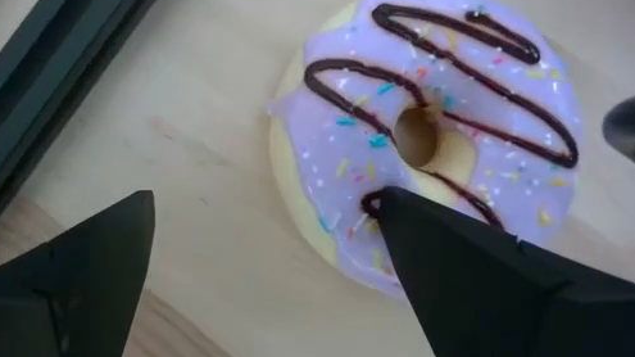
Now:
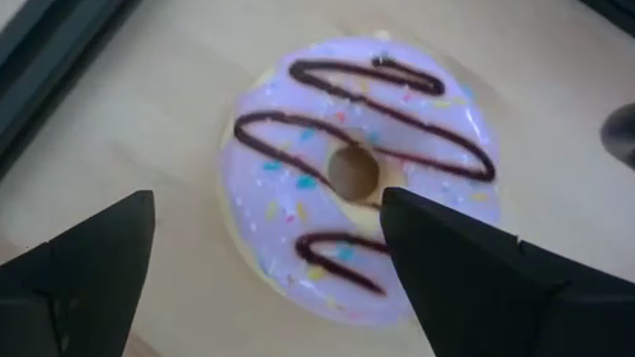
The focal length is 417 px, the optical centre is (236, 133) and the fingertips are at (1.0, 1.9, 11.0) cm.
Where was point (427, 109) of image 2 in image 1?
[517, 77]
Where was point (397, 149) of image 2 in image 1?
[471, 117]
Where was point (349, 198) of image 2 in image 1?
[411, 163]
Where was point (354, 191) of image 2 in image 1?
[415, 158]
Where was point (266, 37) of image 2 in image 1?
out of view
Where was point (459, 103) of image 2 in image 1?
[553, 75]
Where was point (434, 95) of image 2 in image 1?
[528, 63]
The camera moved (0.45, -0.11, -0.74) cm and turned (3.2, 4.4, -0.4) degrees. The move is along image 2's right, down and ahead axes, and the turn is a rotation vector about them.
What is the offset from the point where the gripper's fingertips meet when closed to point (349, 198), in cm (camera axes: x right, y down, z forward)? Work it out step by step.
In image 1: (411, 163)
Lens distortion: small
Without the rotation = (411, 163) rotated by (-3.2, -4.4, 0.4) degrees = (375, 186)
Parallax in x = 375 − 349 = 26 px
Pixels from centre = 375 − 236 = 139 px
Depth = (focal length × move right − pixels from centre × move ahead) ÷ parallax = (417 × 0.45 − 139 × (-0.74)) ÷ 26 = (187.65 − (-102.86)) ÷ 26 = 290.51 ÷ 26 = 11.2 cm
Right of the camera = (x − centre x) × depth ÷ focal length = (349 − 236) × 11.2 ÷ 417 = 3.0 cm
Down from the camera = (y − centre y) × depth ÷ focal length = (198 − 133) × 11.2 ÷ 417 = 1.7 cm
From the fingertips = (right, down, depth) − fingertips = (3.0, 1.7, 11.2) − (1.0, 1.9, 11.0) = (2.0, -0.2, 0.2) cm
Between the fingers? maybe
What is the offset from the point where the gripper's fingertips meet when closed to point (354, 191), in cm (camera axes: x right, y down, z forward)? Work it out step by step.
In image 1: (415, 158)
Lens distortion: small
Without the rotation = (415, 158) rotated by (-3.2, -4.4, 0.4) degrees = (379, 182)
Parallax in x = 379 − 354 = 25 px
Pixels from centre = 379 − 236 = 143 px
Depth = (focal length × move right − pixels from centre × move ahead) ÷ parallax = (417 × 0.45 − 143 × (-0.74)) ÷ 25 = (187.65 − (-105.82)) ÷ 25 = 293.47 ÷ 25 = 11.7 cm
Right of the camera = (x − centre x) × depth ÷ focal length = (354 − 236) × 11.7 ÷ 417 = 3.3 cm
Down from the camera = (y − centre y) × depth ÷ focal length = (191 − 133) × 11.7 ÷ 417 = 1.6 cm
From the fingertips = (right, down, depth) − fingertips = (3.3, 1.6, 11.7) − (1.0, 1.9, 11.0) = (2.3, -0.3, 0.7) cm
Between the fingers? maybe
